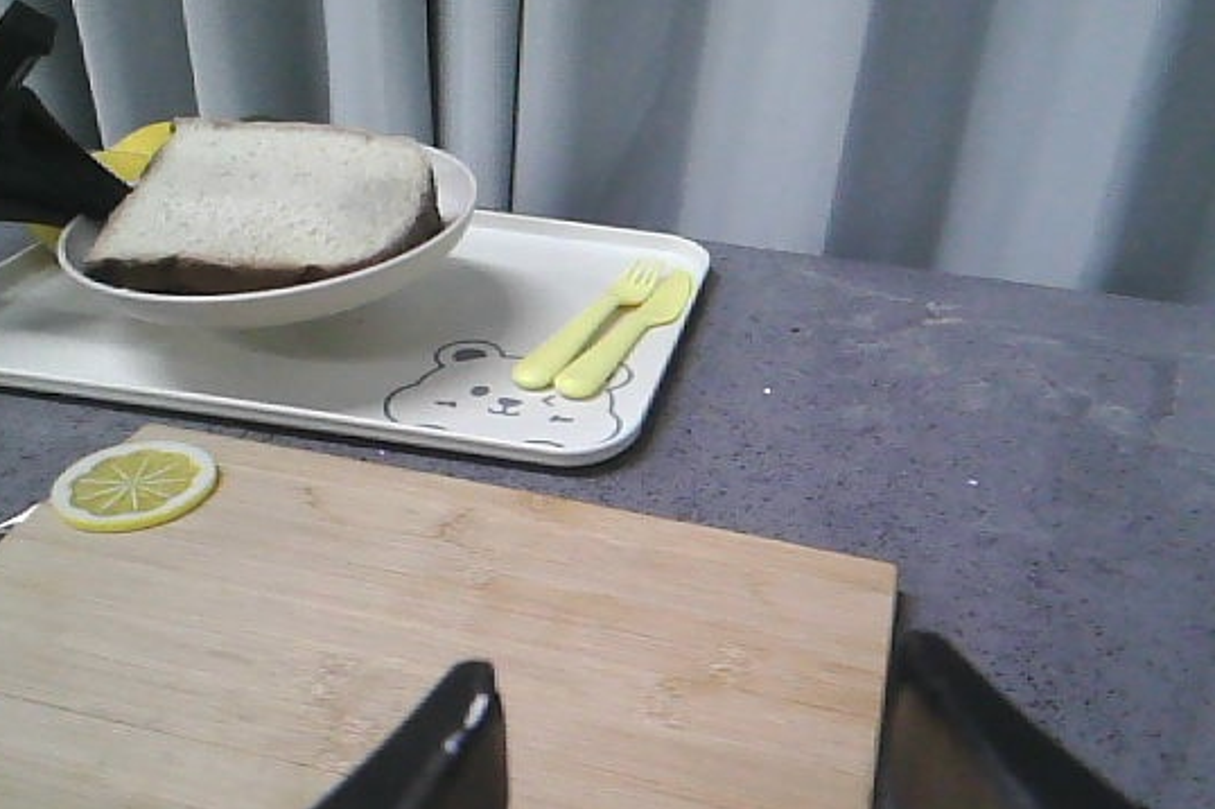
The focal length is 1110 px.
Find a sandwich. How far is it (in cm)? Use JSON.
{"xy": [247, 204], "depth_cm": 56.2}
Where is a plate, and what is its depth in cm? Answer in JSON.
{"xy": [346, 292], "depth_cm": 52.4}
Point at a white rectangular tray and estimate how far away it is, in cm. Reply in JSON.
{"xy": [412, 367], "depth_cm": 56.1}
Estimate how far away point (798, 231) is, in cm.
75.8
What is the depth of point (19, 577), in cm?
39.3
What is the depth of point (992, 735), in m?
0.090
